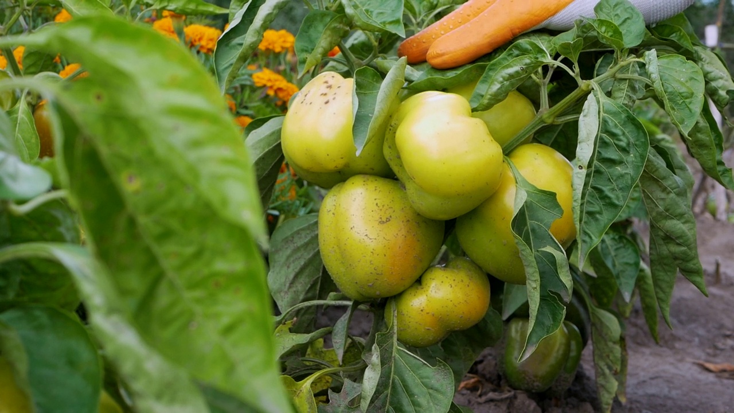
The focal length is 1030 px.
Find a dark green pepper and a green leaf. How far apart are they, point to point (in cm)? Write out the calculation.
Dark green pepper: at (542, 356), depth ≈ 89.5 cm
Green leaf: at (541, 259), depth ≈ 68.0 cm
Gap across the image ≈ 10.2 cm
Depth gap = 89.5 - 68.0 = 21.5 cm
Total distance = √(gap across the image² + depth gap²) = √(10.2² + 21.5²) = 23.8 cm
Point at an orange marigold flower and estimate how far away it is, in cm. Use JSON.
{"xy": [274, 84], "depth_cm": 103.1}
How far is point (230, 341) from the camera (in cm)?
47.1
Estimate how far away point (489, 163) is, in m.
0.656
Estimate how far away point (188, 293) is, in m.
0.475
